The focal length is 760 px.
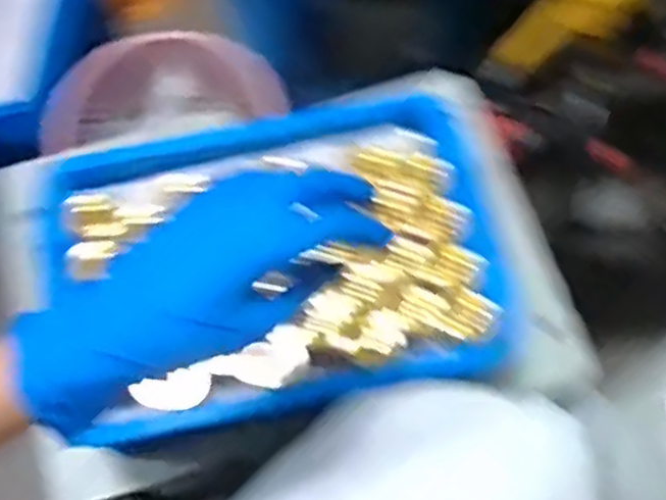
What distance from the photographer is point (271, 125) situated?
2.140ft

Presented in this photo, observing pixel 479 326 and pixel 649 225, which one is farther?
pixel 649 225

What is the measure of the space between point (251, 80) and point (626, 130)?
48.5cm

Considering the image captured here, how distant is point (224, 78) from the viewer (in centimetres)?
102.9

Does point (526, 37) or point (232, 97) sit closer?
point (526, 37)

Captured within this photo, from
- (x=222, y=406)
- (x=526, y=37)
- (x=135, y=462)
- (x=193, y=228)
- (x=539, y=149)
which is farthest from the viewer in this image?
(x=539, y=149)

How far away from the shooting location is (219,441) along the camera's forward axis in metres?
0.66

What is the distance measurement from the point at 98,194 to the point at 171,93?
1.432 ft

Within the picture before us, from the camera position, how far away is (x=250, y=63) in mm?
1026

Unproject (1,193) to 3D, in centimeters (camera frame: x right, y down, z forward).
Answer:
(-32.2, -5.5, 73.7)

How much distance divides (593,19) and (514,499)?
459 mm

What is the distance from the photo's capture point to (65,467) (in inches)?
24.89

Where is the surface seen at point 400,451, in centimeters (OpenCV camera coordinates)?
(4.1, 12.3, 46.5)

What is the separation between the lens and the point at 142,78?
1.02 m

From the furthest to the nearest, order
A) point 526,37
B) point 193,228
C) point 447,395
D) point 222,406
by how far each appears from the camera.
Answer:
1. point 526,37
2. point 222,406
3. point 447,395
4. point 193,228

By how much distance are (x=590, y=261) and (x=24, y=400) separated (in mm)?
753

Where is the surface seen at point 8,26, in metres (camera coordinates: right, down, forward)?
(-0.455, -0.314, 1.064)

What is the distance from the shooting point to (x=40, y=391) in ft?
1.10

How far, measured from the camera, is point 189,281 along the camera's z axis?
352 millimetres

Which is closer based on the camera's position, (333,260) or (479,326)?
(333,260)

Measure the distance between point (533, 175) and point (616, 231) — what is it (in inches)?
5.45

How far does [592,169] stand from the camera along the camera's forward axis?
84.4 cm

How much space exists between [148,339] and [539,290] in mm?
437
